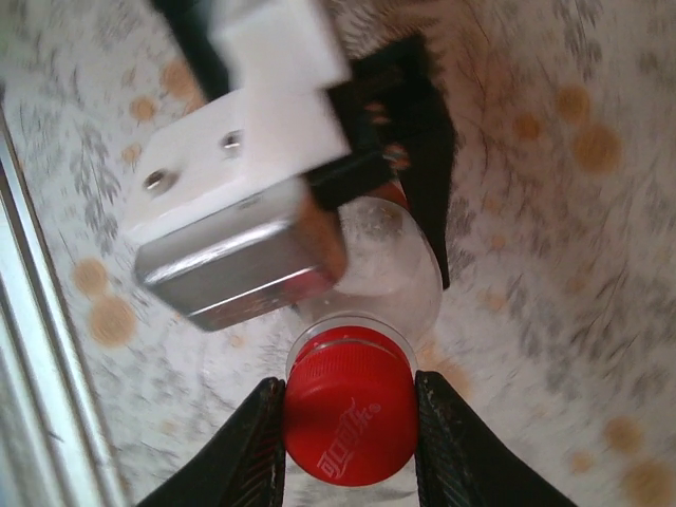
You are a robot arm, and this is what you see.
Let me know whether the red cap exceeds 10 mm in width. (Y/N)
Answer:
Y
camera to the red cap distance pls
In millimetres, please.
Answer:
81
